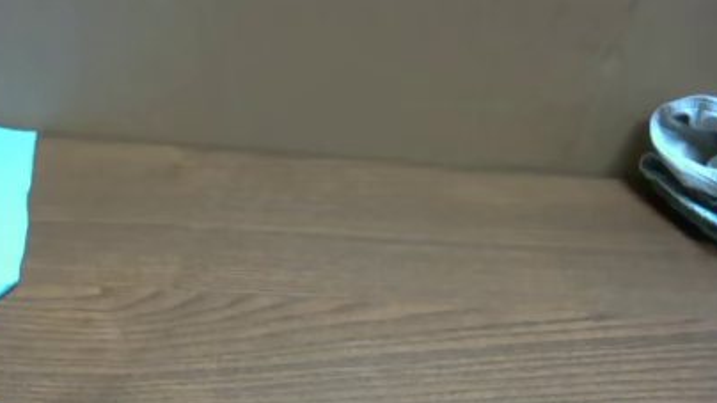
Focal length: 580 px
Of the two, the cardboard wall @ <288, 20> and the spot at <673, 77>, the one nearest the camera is the cardboard wall @ <288, 20>.
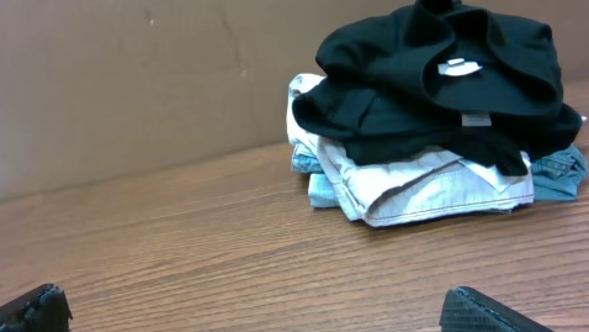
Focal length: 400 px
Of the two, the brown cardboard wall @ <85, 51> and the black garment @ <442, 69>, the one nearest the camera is the black garment.
